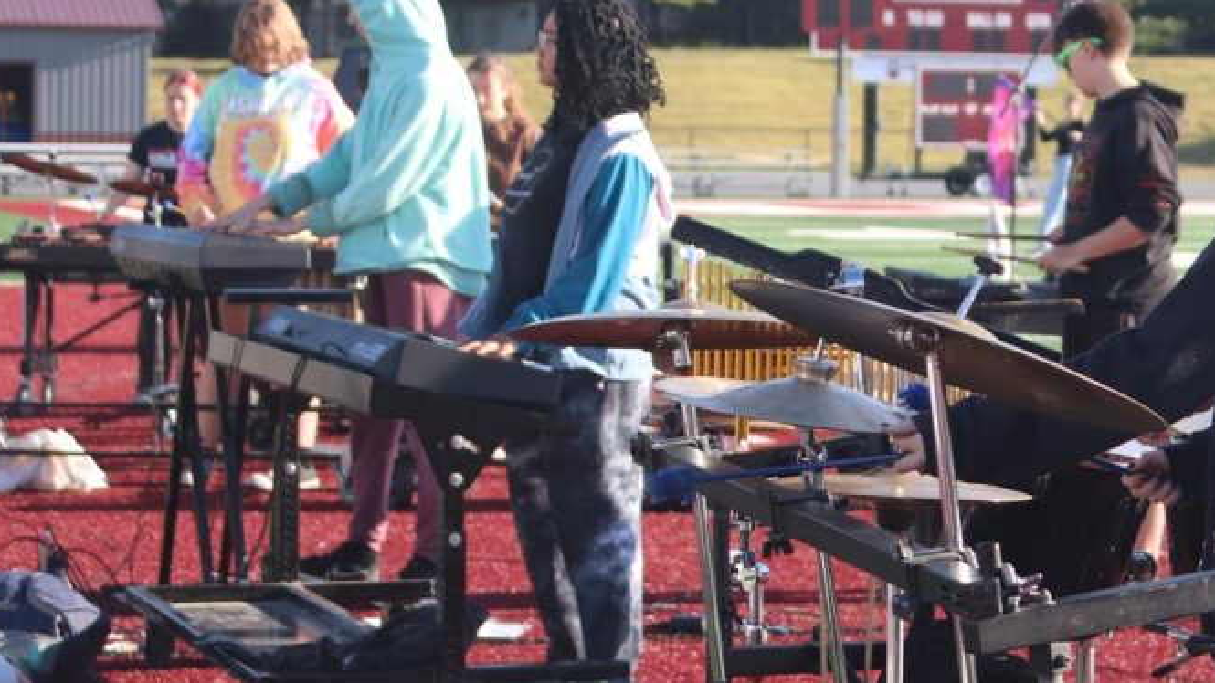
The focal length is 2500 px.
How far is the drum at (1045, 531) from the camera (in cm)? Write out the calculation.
Endpoints: (967, 529), (1140, 527)
Actual size ≈ 30.9 cm
Size in the image = √((1140 − 967)² + (529 − 527)²) = 173 px
Distance = focal length × actual size / size in the image = 2500 × 30.9 / 173 = 446.5 cm
